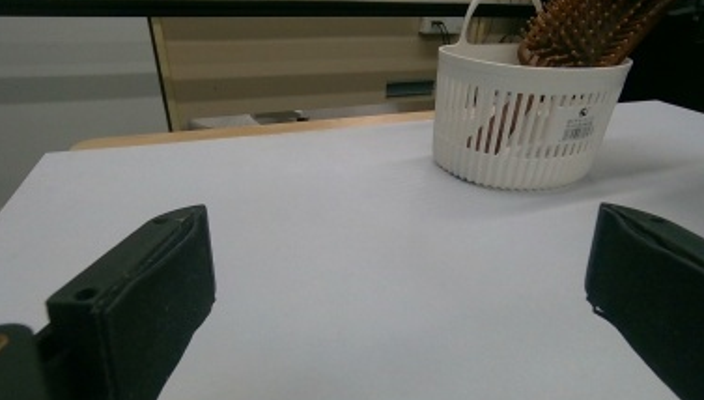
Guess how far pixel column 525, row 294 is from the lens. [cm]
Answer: roughly 22.7 centimetres
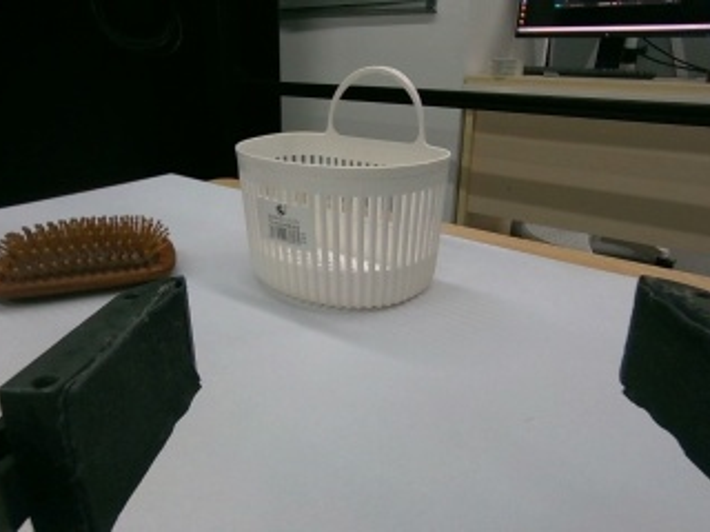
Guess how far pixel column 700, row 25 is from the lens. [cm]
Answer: roughly 137.5 centimetres
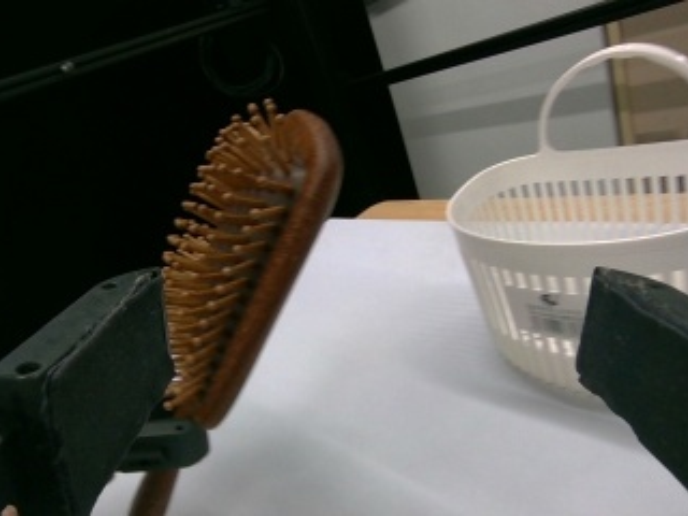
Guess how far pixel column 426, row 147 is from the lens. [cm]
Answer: roughly 174.5 centimetres
